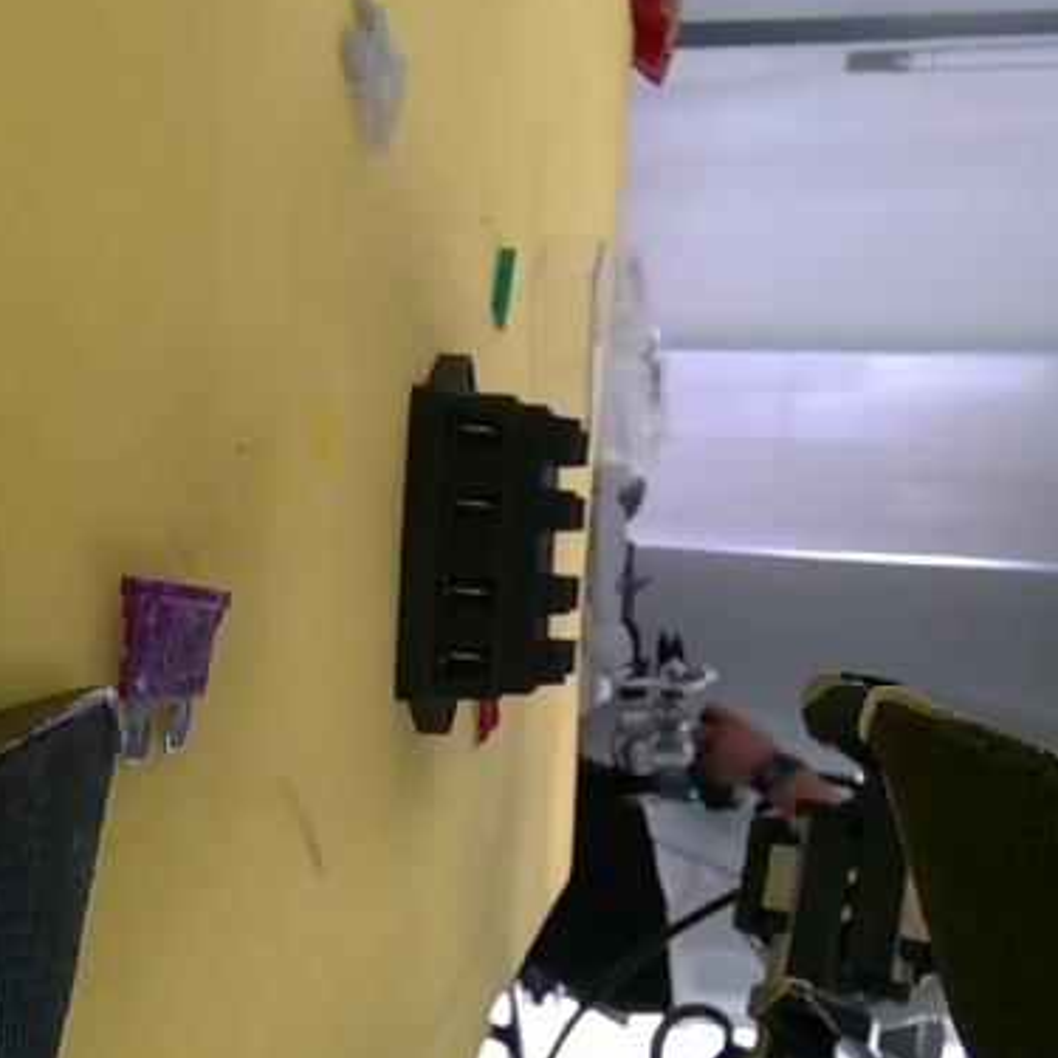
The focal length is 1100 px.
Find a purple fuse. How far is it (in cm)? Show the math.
Location: (170, 636)
Endpoints: (170, 753), (175, 583)
Apparent size = √((175 - 170)² + (753 - 583)²) = 170 px
Physical size ≈ 2.1 cm
Depth = focal length × physical size / apparent size = 1100 × 2.1 / 170 = 13.6 cm
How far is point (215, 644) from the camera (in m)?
0.144
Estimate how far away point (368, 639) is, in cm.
22.4
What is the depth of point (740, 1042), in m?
0.436
